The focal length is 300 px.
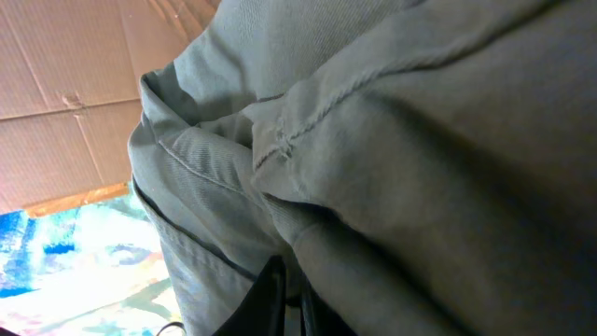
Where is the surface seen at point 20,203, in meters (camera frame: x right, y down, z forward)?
(-0.598, 0.081, 0.652)

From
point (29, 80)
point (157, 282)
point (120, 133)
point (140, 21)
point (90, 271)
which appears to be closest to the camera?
point (140, 21)

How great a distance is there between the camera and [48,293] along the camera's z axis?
80.8 centimetres

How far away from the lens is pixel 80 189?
0.706 metres

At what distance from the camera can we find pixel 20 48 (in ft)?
1.728

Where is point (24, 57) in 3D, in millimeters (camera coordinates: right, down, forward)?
(-484, -195, 536)

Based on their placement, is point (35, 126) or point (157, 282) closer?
point (35, 126)

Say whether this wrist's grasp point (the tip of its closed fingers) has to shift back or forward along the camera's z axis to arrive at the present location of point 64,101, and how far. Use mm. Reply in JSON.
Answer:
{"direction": "forward", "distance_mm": 507}

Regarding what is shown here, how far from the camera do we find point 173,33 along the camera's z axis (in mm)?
215

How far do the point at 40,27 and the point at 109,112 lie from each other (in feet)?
0.607

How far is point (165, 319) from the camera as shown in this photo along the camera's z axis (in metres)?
1.098

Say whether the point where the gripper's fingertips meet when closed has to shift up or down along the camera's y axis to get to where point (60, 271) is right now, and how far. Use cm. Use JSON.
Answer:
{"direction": "down", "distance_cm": 24.2}

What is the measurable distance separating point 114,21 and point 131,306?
0.865m

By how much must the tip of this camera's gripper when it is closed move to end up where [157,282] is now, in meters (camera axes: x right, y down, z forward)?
(-0.458, 0.348, 0.900)

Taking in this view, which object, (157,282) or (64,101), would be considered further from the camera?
(157,282)

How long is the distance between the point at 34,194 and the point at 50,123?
6.88 inches

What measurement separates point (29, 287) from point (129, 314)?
314 millimetres

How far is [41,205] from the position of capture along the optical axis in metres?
0.677

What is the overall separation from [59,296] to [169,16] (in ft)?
3.133

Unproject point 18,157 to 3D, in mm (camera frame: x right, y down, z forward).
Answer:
(-562, -19, 607)

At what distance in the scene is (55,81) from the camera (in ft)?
1.892

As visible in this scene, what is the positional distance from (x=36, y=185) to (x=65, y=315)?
0.459 meters

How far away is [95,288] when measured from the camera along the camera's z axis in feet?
2.883

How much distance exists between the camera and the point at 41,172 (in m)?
0.643

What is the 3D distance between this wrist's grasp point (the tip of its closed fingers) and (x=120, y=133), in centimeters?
72.8

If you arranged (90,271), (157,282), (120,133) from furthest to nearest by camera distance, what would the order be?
(157,282), (90,271), (120,133)

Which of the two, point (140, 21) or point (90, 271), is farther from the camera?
point (90, 271)
